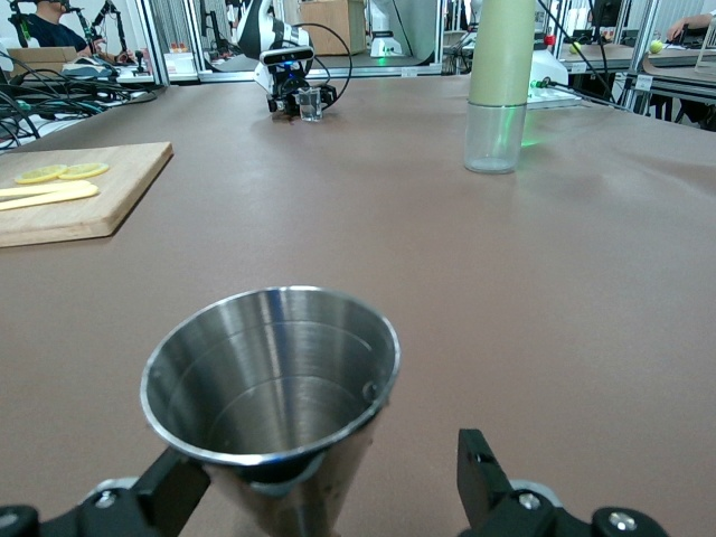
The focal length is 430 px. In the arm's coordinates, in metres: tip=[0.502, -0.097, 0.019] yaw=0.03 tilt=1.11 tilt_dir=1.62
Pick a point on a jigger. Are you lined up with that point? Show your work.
Jigger: pixel (270, 386)
Going straight down, the gripper lands at: (334, 437)
Offset right in the picture ≈ -0.021 m
Offset up in the picture ≈ 0.004 m
Picture right, in the arm's axes = (cos(yaw), sin(yaw)) = (cos(0.03), sin(0.03)) = (1.000, 0.030)
Picture up, in the arm's axes = (-sin(yaw), cos(yaw)) = (-0.030, 1.000)
Move = offset right × picture right + offset up × picture up = -0.021 × (1.000, 0.030) + 0.004 × (-0.030, 1.000) = (-0.021, 0.003) m
Target = tip + move = (0.502, -0.097) + (-0.021, 0.003) = (0.481, -0.094) m
Length of the move = √((-0.021)² + 0.003²) = 0.021 m
Lined up (within 0.02 m)? 0.021 ≥ 0.02, so no
